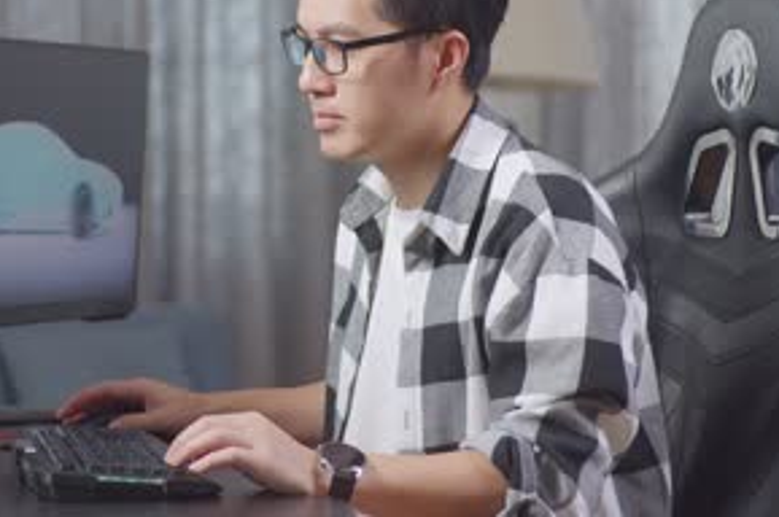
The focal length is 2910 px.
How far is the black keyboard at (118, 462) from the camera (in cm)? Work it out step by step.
Edge pixels: (22, 486), (218, 483)
Real span ≈ 14.7 cm
Apparent span = sqrt((218 - 22)^2 + (486 - 483)^2) = 196 px
Distance from the camera = focal length * real span / apparent span = 2910 * 14.7 / 196 = 218.2 cm
